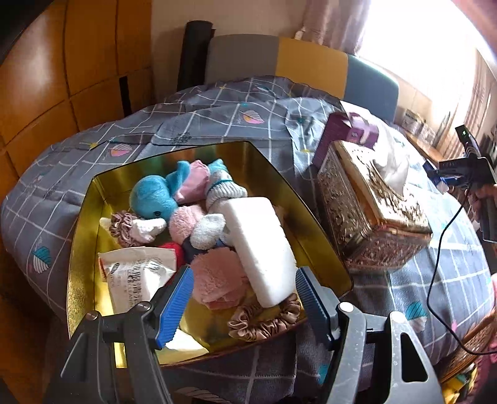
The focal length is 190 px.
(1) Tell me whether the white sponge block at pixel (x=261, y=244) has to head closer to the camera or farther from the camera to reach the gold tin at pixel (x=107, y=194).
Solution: Farther.
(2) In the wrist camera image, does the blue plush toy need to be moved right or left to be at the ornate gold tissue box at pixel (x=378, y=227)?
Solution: Right.
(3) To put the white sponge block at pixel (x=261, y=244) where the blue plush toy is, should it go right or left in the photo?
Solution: Left.
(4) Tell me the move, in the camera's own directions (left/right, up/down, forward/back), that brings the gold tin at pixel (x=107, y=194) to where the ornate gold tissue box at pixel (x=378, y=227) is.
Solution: Right by 0.355 metres, then down by 0.048 metres, then back by 0.120 metres.
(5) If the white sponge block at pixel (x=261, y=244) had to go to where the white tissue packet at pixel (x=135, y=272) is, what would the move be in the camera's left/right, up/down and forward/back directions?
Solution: Left by 0.107 metres, then down by 0.025 metres, then back by 0.018 metres.
